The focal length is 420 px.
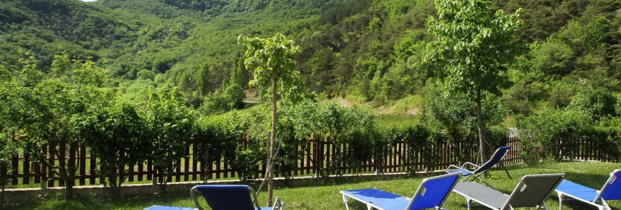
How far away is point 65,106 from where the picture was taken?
6244mm

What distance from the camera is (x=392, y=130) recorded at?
33.9 ft

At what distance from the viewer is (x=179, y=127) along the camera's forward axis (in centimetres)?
702

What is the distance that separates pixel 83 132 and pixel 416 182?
582 cm

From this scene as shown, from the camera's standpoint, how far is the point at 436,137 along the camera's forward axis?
36.8 feet

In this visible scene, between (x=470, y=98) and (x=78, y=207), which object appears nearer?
(x=78, y=207)

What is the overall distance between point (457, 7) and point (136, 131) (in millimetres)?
6205

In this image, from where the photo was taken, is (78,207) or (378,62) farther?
(378,62)

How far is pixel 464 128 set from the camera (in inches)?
476

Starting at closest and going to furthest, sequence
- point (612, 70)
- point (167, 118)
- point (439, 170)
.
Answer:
point (167, 118)
point (439, 170)
point (612, 70)

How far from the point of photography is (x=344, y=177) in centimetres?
951

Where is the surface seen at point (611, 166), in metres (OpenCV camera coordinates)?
(7.89, 1.62, 10.71)

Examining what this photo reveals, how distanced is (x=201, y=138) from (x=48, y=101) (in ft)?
7.95

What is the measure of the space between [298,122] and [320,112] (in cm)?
60

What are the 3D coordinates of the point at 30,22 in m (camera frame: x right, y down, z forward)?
(-44.37, -13.11, 69.79)

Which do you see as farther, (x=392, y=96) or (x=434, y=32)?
(x=392, y=96)

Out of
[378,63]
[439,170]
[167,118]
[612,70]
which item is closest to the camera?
[167,118]

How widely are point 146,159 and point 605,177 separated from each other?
888 cm

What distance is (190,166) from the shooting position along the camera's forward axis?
32.5 ft

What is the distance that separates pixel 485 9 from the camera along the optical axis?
807 cm

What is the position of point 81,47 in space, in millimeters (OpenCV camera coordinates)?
(-40587, -10191, 77552)

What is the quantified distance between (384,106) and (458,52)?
59355 millimetres

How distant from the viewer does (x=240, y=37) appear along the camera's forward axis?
5.37m
